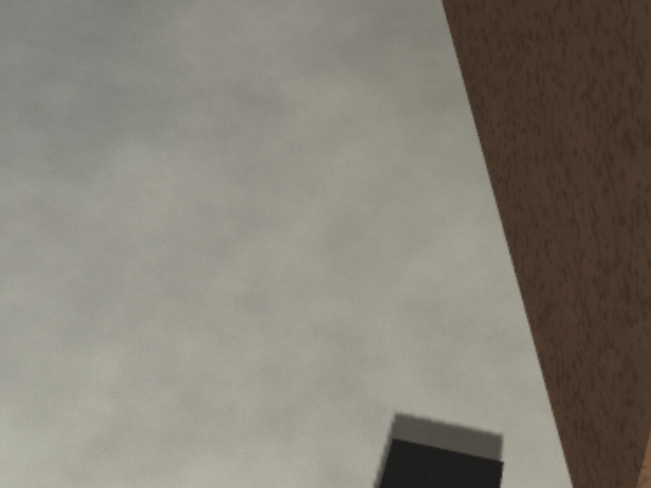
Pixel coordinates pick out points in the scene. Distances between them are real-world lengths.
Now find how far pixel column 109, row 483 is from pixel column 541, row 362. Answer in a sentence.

Going straight from pixel column 541, row 362 to pixel column 109, row 483 covers 162 millimetres.

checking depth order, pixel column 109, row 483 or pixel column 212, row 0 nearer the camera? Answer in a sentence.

Checking pixel column 109, row 483 against pixel column 212, row 0, the one with less depth is pixel column 109, row 483.

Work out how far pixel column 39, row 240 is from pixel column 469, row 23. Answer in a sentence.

Pixel column 39, row 240 and pixel column 469, row 23 are 194 millimetres apart.

